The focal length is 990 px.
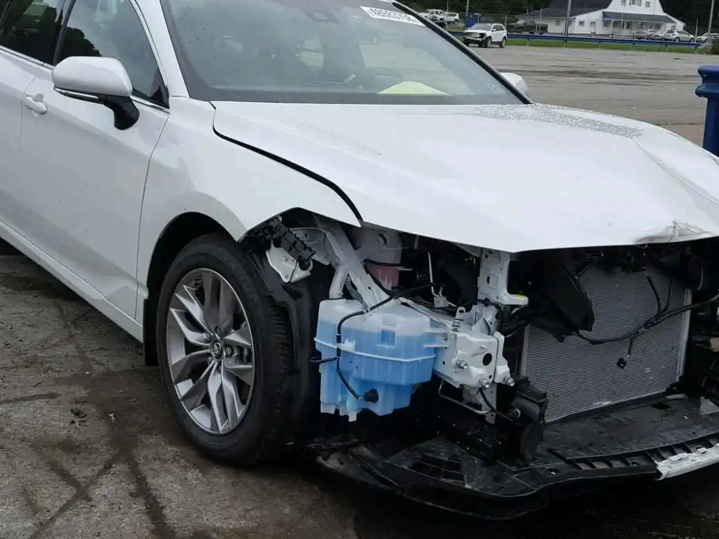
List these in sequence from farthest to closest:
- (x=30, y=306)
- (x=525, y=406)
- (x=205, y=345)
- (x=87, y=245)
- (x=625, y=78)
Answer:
(x=625, y=78), (x=30, y=306), (x=87, y=245), (x=205, y=345), (x=525, y=406)

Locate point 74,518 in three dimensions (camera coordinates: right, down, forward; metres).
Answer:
(-0.87, 0.76, 3.05)

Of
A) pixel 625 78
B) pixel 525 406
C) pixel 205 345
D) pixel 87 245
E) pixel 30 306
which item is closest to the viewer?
pixel 525 406

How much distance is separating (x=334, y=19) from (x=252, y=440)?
2.10 metres

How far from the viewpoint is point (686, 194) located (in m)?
3.29

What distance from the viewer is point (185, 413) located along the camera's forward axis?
353cm

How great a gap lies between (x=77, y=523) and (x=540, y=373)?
1.48 m

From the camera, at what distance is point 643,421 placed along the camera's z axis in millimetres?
3299

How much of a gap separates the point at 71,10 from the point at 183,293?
186 centimetres

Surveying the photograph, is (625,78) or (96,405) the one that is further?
(625,78)

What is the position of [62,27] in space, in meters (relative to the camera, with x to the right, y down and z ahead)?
(-1.40, -1.14, 4.61)

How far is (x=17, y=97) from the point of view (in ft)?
15.4

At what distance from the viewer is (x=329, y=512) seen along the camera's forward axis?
125 inches

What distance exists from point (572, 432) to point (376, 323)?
0.75m

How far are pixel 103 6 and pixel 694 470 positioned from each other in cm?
309

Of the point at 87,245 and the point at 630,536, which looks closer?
the point at 630,536

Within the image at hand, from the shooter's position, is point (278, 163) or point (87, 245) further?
point (87, 245)

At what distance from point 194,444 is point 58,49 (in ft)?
6.98

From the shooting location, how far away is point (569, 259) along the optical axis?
3035mm

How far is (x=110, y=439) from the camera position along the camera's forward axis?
141 inches

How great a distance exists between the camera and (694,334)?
11.8 feet

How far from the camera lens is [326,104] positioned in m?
3.75

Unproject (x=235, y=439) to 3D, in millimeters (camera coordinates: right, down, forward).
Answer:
(-407, 557, 3277)
